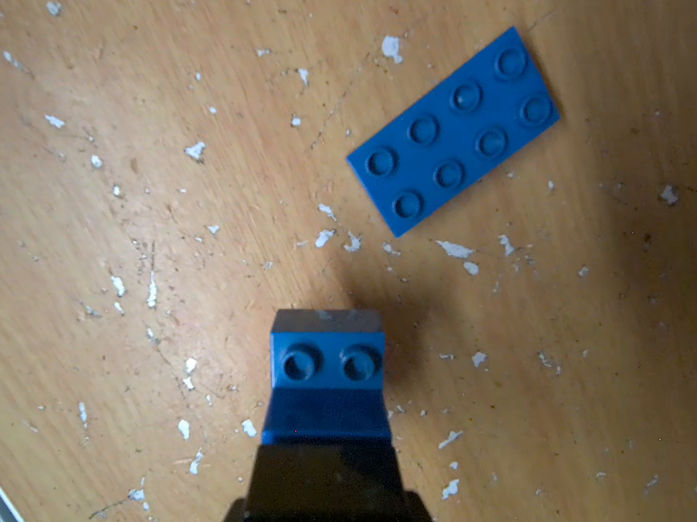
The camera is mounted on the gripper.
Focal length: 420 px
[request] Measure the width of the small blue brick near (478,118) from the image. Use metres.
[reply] approx. 0.031 metres
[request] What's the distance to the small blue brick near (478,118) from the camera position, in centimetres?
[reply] approx. 13.2 centimetres
